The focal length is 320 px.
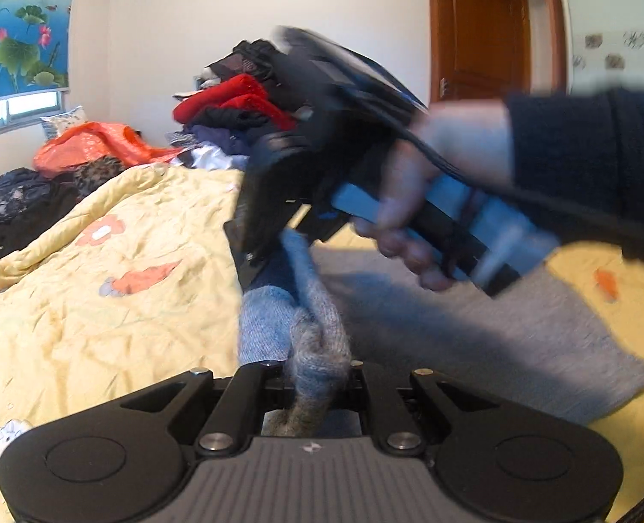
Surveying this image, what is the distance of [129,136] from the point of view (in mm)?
778

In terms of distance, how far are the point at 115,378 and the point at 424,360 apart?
8.82 inches

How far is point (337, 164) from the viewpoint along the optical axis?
0.531 feet

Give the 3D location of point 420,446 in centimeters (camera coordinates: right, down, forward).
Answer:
(2.1, 3.8, 5.7)

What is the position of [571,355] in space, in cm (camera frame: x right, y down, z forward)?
(21.5, 7.9, 20.3)

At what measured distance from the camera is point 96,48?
1.694 m

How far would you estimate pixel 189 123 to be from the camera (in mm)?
1613

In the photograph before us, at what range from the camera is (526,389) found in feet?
0.586

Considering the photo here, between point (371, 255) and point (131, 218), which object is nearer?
point (371, 255)

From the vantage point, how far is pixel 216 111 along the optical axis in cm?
150.5

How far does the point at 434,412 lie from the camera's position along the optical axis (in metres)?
0.073

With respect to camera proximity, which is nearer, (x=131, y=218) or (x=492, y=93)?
(x=131, y=218)

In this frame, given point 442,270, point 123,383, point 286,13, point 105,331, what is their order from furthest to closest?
point 286,13 → point 105,331 → point 123,383 → point 442,270

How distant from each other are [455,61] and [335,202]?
2498 millimetres

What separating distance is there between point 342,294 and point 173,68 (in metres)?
2.607

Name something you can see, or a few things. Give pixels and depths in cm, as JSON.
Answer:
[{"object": "yellow carrot-print quilt", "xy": [101, 307], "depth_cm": 25.2}, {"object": "brown door", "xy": [482, 41], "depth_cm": 181.6}, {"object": "orange bag", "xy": [88, 146], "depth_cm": 69.6}, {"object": "grey knitted sweater", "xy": [465, 341], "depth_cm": 23.2}]

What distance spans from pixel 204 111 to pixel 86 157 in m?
1.012

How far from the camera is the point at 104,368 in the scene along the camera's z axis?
18.8 centimetres
